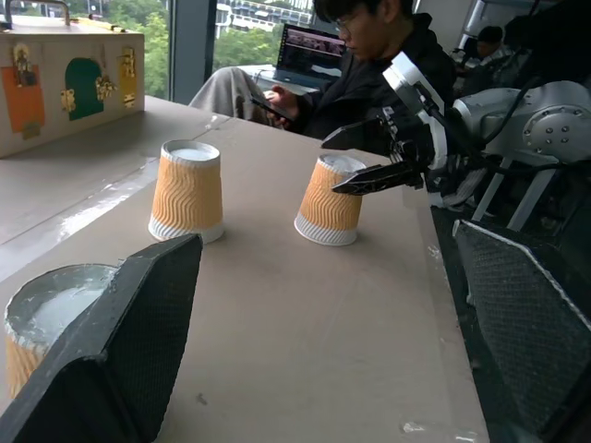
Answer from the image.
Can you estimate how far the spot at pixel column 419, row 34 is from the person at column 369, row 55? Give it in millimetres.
That's roughly 129 millimetres.
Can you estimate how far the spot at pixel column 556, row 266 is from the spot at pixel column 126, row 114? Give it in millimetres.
That's roughly 682 millimetres.
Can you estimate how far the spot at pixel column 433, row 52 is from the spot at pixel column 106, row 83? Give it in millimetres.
That's roughly 764 millimetres.
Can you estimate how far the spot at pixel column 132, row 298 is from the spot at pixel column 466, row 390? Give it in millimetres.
That's roughly 276 millimetres.
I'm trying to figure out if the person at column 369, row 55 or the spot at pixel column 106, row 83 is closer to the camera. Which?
The spot at pixel column 106, row 83, I think.
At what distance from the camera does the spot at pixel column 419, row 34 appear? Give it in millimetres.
It's about 901 millimetres away.
